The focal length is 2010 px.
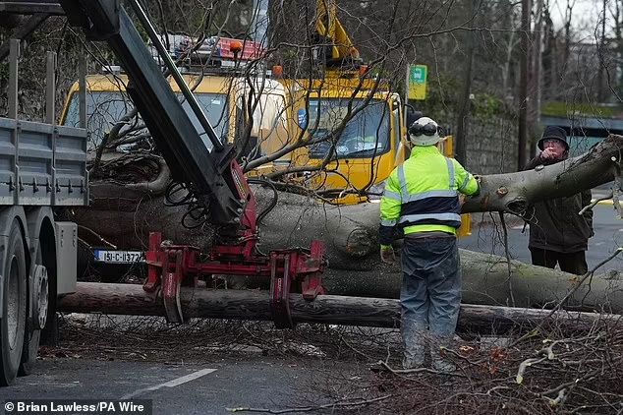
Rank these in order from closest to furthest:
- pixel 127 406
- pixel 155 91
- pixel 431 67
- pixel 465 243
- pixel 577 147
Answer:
pixel 127 406 < pixel 155 91 < pixel 577 147 < pixel 465 243 < pixel 431 67

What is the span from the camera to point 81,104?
17.0 meters

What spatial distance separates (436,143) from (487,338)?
203cm

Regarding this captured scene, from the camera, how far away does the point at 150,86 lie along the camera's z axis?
569 inches

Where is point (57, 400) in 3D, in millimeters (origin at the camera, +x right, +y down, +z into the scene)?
(-1529, 1162, 12067)

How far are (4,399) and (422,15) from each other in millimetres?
7459

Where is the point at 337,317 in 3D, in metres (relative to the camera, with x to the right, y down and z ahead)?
(0.21, 0.87, 15.96)

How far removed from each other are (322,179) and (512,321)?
4545mm

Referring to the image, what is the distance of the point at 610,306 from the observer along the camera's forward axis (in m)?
16.1

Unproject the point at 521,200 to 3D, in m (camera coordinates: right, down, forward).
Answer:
(1.80, -0.06, 17.16)

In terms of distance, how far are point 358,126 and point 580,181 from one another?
6.28 m

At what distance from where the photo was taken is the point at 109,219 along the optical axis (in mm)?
18974

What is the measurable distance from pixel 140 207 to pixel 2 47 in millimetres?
2594

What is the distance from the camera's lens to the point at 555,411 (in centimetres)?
1069

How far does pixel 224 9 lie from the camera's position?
97.2ft

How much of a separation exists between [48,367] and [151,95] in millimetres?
2176

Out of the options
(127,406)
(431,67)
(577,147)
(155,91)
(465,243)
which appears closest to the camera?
(127,406)

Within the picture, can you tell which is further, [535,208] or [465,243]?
[465,243]

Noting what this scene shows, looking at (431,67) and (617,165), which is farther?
(431,67)

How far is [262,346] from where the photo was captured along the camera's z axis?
56.1ft

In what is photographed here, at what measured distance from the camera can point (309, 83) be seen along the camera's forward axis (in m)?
18.6

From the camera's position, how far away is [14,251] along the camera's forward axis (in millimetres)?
13232

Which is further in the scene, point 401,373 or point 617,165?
point 617,165
